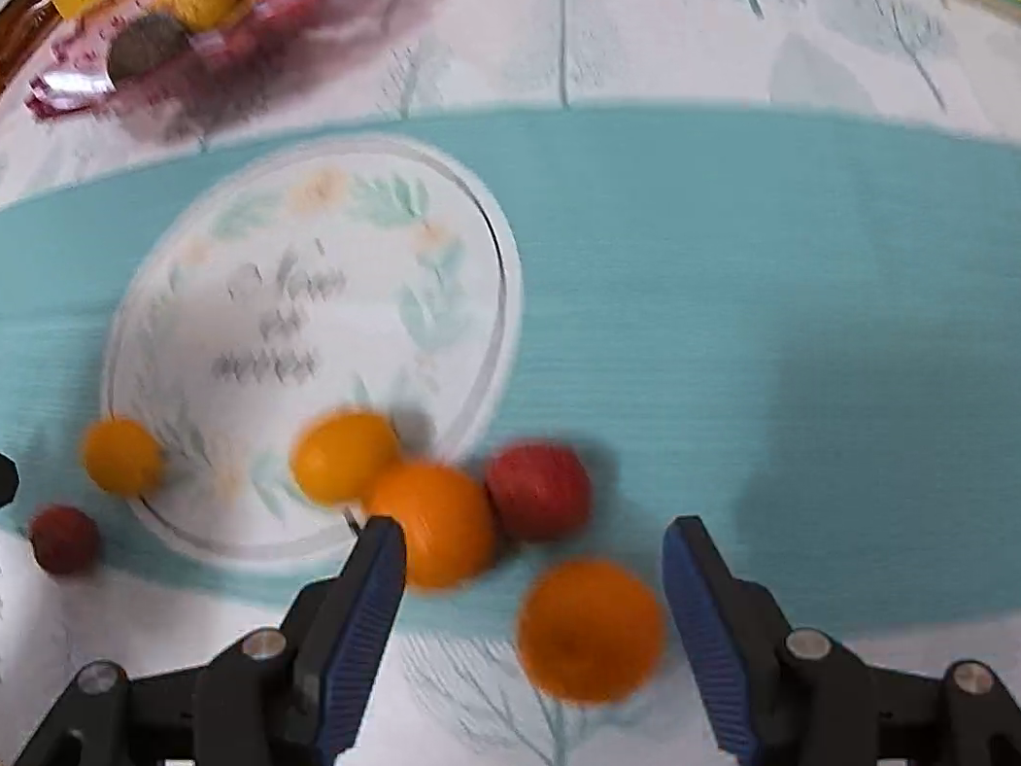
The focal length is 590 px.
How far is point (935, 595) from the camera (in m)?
0.16
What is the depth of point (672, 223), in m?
0.23
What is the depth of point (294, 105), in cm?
29.1
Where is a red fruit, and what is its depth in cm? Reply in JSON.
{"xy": [539, 490], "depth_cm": 16.3}
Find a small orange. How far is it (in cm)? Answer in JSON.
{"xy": [343, 456], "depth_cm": 17.4}
